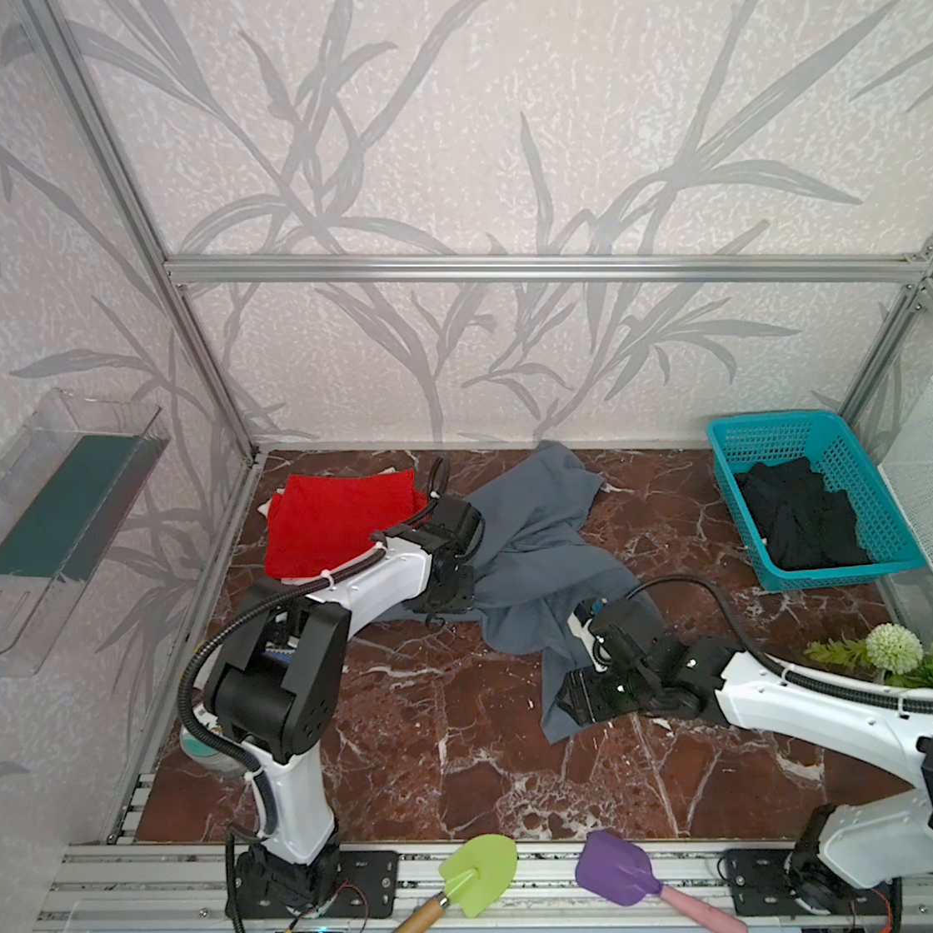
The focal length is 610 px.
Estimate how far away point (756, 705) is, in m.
0.56
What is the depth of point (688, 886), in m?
0.76
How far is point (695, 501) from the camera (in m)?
1.16
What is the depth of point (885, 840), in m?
0.56
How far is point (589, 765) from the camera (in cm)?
84.9
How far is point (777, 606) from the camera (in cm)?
101.2
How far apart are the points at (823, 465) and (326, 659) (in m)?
1.02
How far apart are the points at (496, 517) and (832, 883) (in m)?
0.70
